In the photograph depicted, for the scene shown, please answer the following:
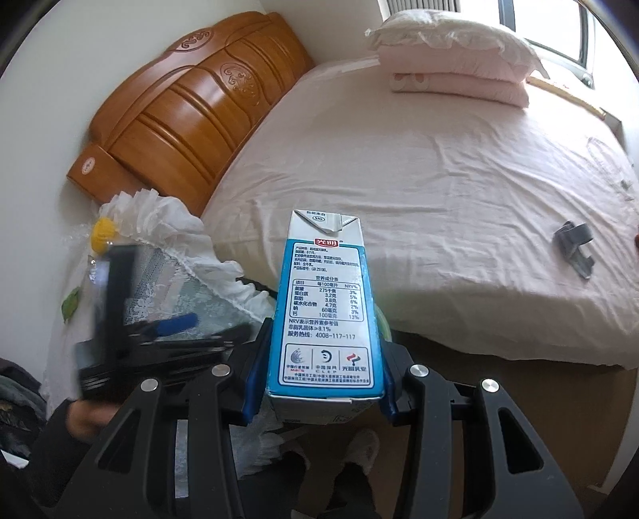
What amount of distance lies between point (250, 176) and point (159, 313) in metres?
0.63

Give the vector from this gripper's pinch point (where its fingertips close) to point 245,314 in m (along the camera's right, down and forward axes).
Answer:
(-0.151, 0.068, 0.349)

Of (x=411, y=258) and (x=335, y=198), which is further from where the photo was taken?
(x=335, y=198)

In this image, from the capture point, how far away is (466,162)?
1.893 feet

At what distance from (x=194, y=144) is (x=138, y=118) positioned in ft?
0.82

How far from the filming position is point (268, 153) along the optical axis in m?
0.85

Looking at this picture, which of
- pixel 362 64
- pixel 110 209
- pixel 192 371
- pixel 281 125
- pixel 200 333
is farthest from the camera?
pixel 362 64

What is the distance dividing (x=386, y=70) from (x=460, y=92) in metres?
0.32

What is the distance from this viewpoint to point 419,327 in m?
0.52

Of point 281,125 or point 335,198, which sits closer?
point 335,198

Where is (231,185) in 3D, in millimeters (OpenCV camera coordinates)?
(-318, -283, 826)

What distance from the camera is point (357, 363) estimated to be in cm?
8.0

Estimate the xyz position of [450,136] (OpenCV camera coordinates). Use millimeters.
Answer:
(427, -411, 641)

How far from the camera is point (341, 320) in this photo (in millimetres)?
93

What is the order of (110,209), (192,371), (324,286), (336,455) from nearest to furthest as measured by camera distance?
(324,286) → (192,371) → (110,209) → (336,455)

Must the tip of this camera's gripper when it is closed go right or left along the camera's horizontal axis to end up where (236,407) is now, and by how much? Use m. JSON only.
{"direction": "left", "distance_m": 0.027}

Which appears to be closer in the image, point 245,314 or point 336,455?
point 245,314

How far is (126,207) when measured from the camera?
1.357 feet

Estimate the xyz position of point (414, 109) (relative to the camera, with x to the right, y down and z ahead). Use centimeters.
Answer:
(36.2, -58.3, 75.2)

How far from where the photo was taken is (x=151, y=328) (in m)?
0.20

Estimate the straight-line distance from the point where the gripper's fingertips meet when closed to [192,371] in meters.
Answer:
0.10

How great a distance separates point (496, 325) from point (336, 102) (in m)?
1.02

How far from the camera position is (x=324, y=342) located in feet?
0.28

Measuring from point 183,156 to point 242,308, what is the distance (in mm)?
613

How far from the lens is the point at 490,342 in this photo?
18.52 inches

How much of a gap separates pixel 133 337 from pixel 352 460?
925mm

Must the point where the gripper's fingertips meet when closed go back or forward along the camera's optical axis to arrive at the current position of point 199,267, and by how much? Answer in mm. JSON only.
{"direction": "forward", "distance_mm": 246}
